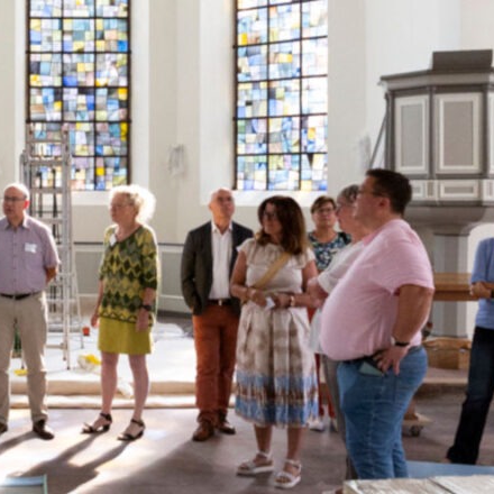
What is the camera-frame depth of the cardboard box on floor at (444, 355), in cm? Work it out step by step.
Edges: (424, 345), (470, 345)
Actual size parallel to the image plane ≈ 38.3 cm
Size in pixels = 470 − 424 = 46 px
Focal length ≈ 990 px
Depth = focal length × actual size ÷ size in pixels = 990 × 38.3 ÷ 46 = 824.3 cm
